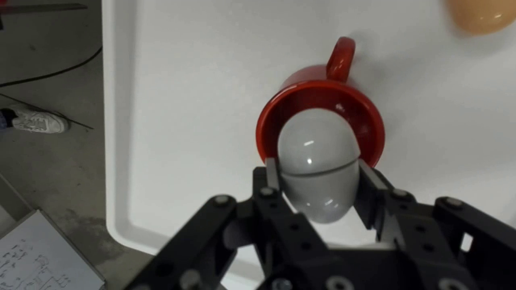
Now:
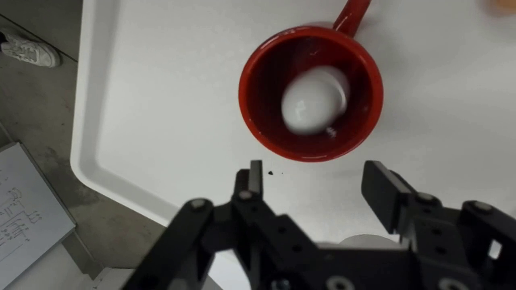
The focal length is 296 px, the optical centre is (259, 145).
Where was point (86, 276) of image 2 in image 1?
out of view
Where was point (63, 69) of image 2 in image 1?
[72, 132]
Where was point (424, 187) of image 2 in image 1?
[440, 190]
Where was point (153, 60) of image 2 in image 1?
[170, 121]
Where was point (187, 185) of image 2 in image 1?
hidden
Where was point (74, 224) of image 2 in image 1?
[103, 282]
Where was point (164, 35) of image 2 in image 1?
[177, 98]
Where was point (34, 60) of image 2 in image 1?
[44, 129]
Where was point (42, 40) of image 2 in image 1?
[49, 109]
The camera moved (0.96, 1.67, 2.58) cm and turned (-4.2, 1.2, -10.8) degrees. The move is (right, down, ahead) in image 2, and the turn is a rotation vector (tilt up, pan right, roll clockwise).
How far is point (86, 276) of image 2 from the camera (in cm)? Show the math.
Same point in image 1: out of view, so can't triangulate
Depth by eye ≈ 200.5 cm
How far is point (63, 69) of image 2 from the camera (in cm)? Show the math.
Same point in image 1: (72, 132)
Lens distortion: small
Without the rotation = (72, 132) rotated by (4.2, -1.2, 10.8) degrees = (69, 74)
Disparity in x = 69 - 63 = 6 px, too small to triangulate
Depth by eye ≈ 130.3 cm
